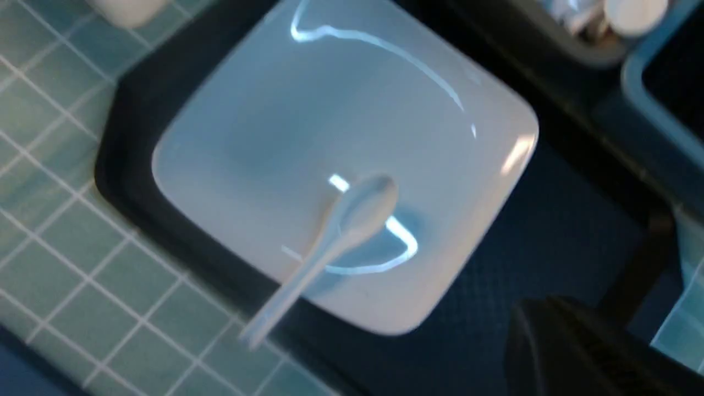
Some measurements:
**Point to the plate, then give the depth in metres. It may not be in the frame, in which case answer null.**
<308, 126>, 0.39m

